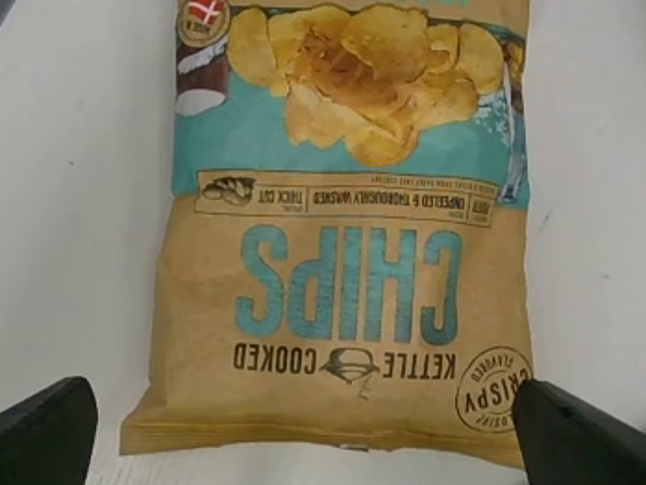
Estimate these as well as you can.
Q: hmm, the yellow-gold bag near column 343, row 282... left of my hand or right?
A: right
Q: Going 80 mm along the direction the fingers point: short of the yellow-gold bag near column 343, row 282 still? True or false?
A: True
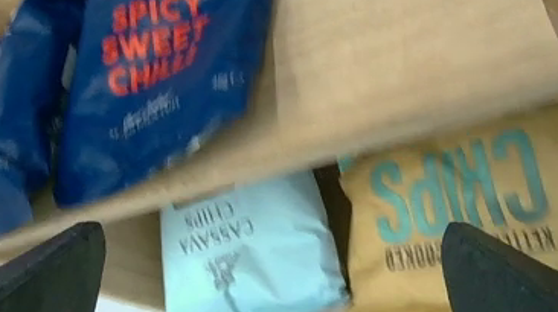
Q: hmm, the light blue bag near column 249, row 253... left of my hand or right?
A: left
Q: Going 300 mm along the direction the fingers point: short of the light blue bag near column 249, row 253 still? True or false?
A: False
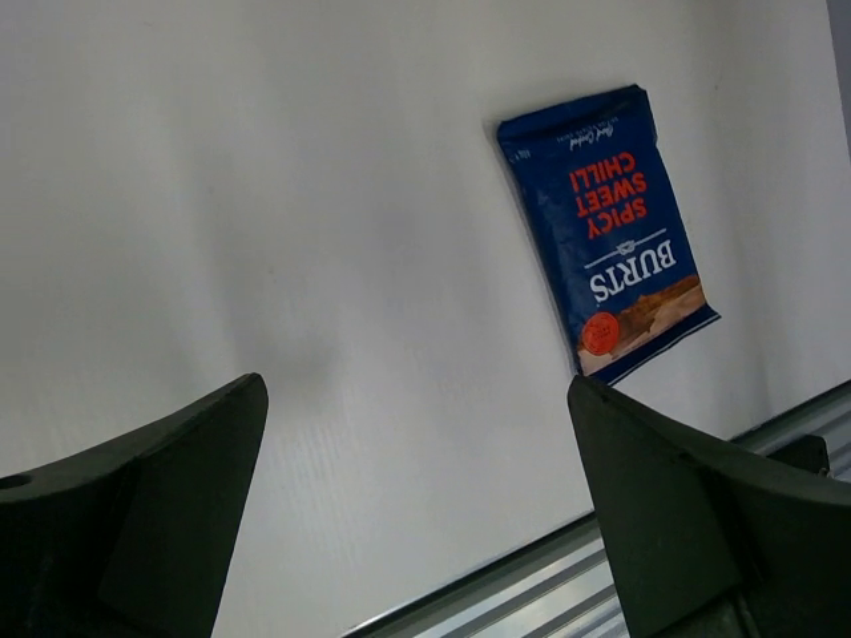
Q: hmm, the bag near column 583, row 158... left of my hand or right?
A: right
Q: Going 100 mm along the direction the fingers point: short of the bag near column 583, row 158 still? True or false?
A: True
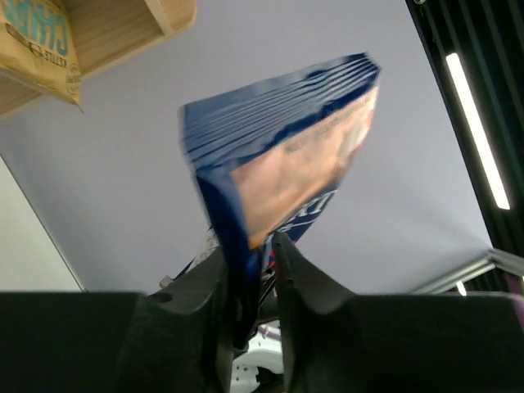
Q: hmm, the yellow-gold bag near column 38, row 59... left of my hand or right?
A: left
Q: Going 200 mm along the direction the fingers point: short of the yellow-gold bag near column 38, row 59 still? True or false?
A: True
